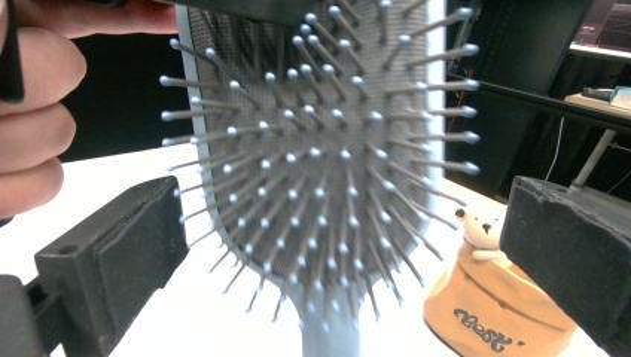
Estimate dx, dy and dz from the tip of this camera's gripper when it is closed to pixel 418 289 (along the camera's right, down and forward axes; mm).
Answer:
(78, 86, 157)

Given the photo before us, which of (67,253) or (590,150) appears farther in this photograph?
(590,150)

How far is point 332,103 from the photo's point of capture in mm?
82

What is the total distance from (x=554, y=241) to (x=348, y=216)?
4.8cm

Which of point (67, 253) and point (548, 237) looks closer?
point (67, 253)

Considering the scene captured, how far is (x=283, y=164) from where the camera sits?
86mm

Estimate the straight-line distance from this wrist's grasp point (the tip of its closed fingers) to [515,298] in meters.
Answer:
0.138

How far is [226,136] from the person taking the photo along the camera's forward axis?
0.281 feet

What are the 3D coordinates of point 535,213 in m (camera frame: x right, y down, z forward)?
(0.055, 0.009, 0.080)

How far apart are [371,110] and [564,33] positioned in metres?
1.543

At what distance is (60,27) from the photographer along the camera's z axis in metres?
0.125

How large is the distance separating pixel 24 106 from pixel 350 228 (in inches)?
4.28

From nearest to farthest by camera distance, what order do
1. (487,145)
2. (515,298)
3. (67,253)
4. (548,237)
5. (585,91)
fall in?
(67,253) < (548,237) < (515,298) < (585,91) < (487,145)

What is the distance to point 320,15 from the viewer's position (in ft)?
0.253

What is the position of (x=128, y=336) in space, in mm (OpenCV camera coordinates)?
(-114, 97, 197)

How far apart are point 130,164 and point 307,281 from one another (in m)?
0.367

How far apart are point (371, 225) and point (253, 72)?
0.050m

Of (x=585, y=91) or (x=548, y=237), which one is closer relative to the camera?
(x=548, y=237)

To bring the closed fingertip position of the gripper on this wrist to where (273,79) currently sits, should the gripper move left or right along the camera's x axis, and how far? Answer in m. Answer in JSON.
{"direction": "left", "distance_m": 0.019}

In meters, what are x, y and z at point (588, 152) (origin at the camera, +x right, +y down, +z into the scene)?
(1.116, -0.105, 1.309)

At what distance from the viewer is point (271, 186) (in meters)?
0.086

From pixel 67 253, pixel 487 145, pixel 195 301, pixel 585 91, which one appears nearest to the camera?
pixel 67 253

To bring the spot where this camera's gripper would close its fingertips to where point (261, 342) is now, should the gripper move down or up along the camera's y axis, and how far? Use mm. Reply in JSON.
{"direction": "down", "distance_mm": 99}

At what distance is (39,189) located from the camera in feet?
0.374

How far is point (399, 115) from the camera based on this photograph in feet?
0.269

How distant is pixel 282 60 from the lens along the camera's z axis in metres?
0.080

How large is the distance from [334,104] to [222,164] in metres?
0.034
